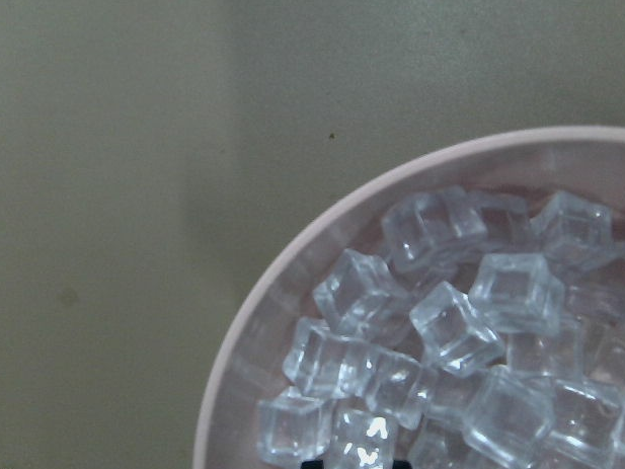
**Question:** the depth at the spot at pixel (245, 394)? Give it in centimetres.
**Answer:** 15.0 centimetres.

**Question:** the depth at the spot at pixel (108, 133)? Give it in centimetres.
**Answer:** 24.3 centimetres.

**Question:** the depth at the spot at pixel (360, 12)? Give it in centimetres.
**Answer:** 21.8 centimetres.

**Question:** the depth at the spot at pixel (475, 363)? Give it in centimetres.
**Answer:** 16.8 centimetres.

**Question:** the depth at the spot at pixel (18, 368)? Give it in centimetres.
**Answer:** 25.9 centimetres.

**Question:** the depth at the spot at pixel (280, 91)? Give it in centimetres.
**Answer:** 22.6 centimetres.

